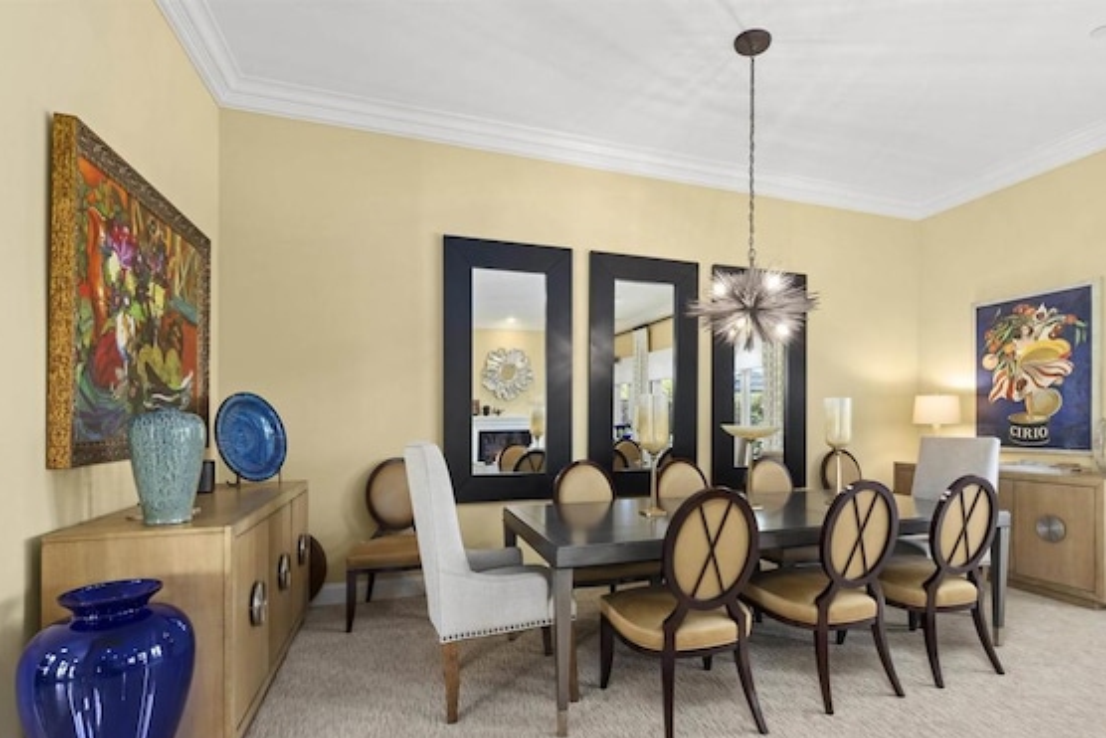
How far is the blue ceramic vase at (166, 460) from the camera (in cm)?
205.1
